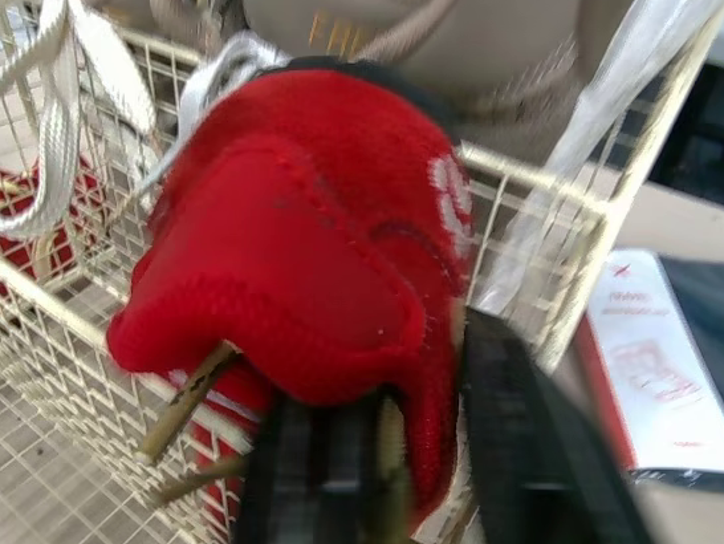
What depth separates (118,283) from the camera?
29.8 cm

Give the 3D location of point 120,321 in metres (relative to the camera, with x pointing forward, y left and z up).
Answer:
(0.067, 0.032, -0.007)

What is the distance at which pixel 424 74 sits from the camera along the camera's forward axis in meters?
0.114

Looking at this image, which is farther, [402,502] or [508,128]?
[508,128]

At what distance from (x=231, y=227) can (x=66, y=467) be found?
226mm

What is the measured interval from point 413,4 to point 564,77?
1.47 inches

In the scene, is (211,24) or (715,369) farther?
(715,369)

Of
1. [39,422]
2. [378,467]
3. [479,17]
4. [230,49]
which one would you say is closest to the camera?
[378,467]

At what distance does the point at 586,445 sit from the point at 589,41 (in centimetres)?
8.0

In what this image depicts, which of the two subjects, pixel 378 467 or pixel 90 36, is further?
pixel 90 36

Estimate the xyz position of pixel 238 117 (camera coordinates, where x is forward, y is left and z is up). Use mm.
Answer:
(77, 19, 23)

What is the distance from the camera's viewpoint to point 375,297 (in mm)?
66

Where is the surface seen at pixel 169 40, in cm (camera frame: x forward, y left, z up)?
(15.0, 5.7, 6.7)

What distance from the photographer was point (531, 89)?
106mm

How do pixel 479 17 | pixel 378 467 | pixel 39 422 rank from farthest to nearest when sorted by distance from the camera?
pixel 39 422 > pixel 479 17 > pixel 378 467

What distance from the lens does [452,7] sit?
10.1cm

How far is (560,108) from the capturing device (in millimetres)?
111

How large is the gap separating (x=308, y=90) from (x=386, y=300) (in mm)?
35

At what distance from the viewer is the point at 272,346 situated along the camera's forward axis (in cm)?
5.8

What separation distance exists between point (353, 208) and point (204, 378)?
0.031 metres

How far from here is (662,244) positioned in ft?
1.244

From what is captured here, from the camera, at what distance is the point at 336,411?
6.7cm

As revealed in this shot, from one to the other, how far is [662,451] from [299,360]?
0.264m
